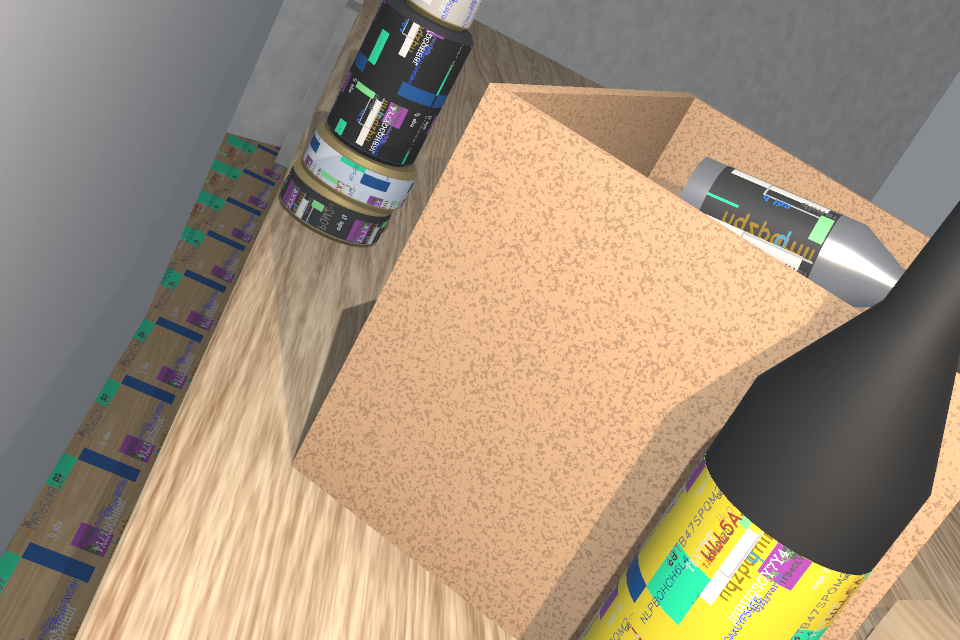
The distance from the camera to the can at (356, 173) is 857 mm.
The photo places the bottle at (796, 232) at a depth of 703 mm.
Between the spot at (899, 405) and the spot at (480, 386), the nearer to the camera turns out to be the spot at (899, 405).
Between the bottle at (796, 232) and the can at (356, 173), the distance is 327 mm.
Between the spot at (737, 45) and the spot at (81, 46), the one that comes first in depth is the spot at (81, 46).
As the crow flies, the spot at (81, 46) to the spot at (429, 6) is 260 mm.
